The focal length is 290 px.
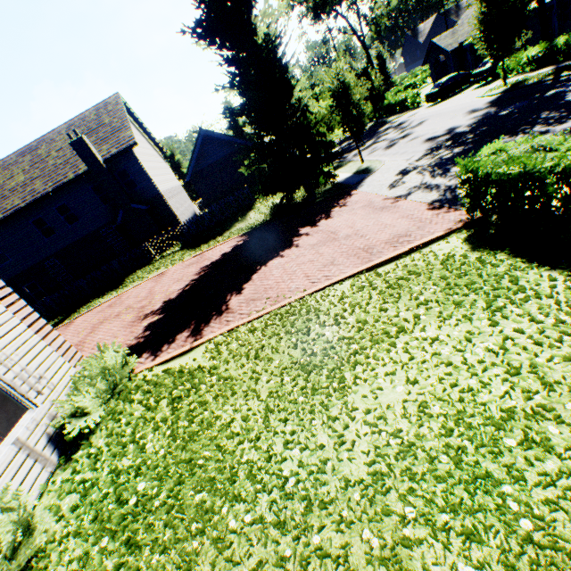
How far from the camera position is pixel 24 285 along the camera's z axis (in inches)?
869

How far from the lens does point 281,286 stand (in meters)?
8.66

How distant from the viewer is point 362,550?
9.04 ft

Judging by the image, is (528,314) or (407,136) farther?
(407,136)

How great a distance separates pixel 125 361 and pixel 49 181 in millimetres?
20616

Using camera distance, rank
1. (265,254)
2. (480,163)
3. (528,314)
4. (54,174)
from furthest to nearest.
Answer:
(54,174)
(265,254)
(480,163)
(528,314)

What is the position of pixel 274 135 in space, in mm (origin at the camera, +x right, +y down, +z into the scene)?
(-630, -8499, 16141)

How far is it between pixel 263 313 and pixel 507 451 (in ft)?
17.9

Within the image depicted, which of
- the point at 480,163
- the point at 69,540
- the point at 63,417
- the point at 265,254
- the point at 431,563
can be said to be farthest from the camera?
the point at 265,254

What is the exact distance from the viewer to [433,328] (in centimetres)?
495

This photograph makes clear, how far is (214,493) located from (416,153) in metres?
18.3

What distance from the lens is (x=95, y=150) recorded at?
19500mm

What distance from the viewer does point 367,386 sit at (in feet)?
14.5

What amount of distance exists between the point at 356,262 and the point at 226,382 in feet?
16.2

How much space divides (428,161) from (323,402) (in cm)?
1407

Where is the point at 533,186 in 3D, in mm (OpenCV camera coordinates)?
(4977, -1993, 5719)

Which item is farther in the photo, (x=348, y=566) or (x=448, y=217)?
(x=448, y=217)

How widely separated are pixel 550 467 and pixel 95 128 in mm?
28773

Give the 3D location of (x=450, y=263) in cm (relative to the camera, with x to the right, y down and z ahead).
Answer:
(380, -50, 659)

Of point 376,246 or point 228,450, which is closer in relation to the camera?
point 228,450

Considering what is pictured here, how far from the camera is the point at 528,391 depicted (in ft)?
11.4

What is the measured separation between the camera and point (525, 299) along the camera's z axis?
4.72m

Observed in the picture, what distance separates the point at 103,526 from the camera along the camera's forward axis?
3.32 m
